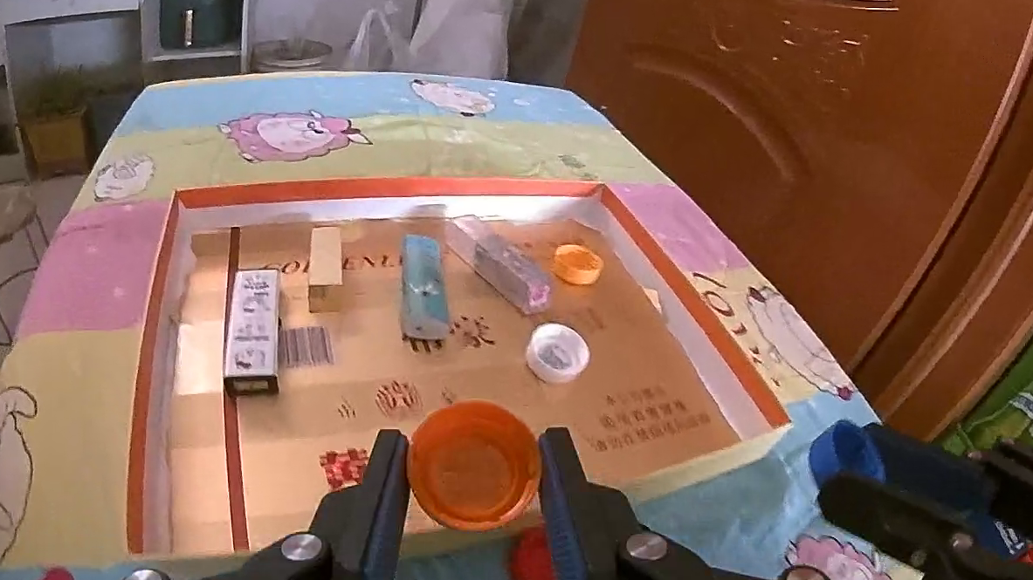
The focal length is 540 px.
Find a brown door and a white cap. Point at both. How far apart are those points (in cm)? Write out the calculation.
Brown door: at (875, 3), depth ≈ 43.1 cm
White cap: at (556, 353), depth ≈ 27.9 cm
Gap across the image ≈ 58.5 cm
Depth gap = 43.1 - 27.9 = 15.2 cm
Straight-line distance = √(gap across the image² + depth gap²) = √(58.5² + 15.2²) = 60.4 cm
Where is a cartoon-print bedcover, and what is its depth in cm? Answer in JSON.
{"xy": [325, 133], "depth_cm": 44.4}
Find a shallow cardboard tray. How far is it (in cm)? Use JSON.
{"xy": [692, 465], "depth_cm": 21.3}
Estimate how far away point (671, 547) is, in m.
0.08
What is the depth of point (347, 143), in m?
0.43
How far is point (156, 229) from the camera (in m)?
0.30
